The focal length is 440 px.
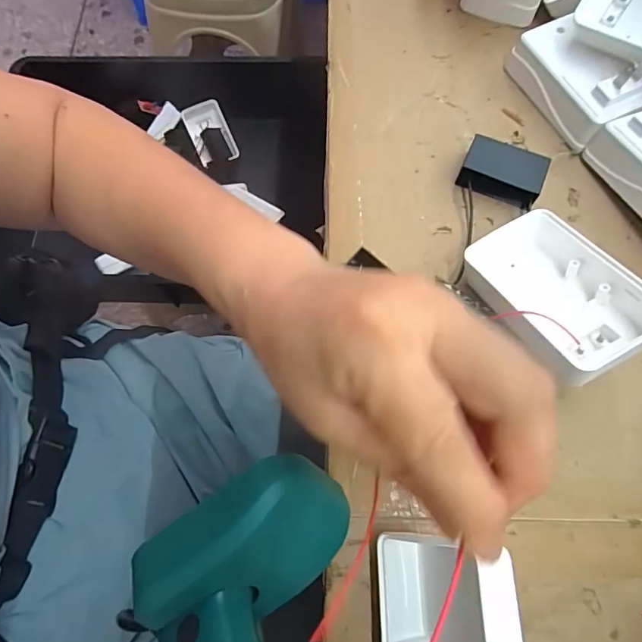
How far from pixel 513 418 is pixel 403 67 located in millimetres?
284

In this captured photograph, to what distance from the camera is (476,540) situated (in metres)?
0.12

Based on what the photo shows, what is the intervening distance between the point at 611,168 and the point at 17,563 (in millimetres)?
429

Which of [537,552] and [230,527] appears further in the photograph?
[537,552]

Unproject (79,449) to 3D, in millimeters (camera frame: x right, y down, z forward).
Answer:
(-167, 89, 302)

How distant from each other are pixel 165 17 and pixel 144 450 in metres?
0.90

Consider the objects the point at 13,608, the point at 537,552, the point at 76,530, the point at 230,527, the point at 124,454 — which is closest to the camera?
the point at 230,527

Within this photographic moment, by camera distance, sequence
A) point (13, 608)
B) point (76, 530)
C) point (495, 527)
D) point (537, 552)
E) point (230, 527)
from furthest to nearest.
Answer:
1. point (76, 530)
2. point (13, 608)
3. point (537, 552)
4. point (230, 527)
5. point (495, 527)

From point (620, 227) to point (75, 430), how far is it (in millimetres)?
379

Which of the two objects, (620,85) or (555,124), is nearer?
(620,85)

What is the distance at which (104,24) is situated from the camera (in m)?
1.54

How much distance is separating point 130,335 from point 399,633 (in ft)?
1.16

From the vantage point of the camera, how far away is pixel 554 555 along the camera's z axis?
0.712ft

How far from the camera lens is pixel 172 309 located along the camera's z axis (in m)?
0.59

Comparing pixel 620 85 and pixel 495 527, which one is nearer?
pixel 495 527

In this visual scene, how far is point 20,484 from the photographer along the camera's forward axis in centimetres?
26.3

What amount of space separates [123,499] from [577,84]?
1.363ft

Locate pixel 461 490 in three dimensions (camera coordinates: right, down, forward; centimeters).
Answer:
(3.8, 4.6, 12.1)

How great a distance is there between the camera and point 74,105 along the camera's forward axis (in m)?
0.24

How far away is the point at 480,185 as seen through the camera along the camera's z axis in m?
0.28

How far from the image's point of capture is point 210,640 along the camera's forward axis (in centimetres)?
16.8

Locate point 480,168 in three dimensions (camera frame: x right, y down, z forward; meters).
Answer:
(0.096, -0.092, 0.267)

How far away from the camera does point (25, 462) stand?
0.871ft
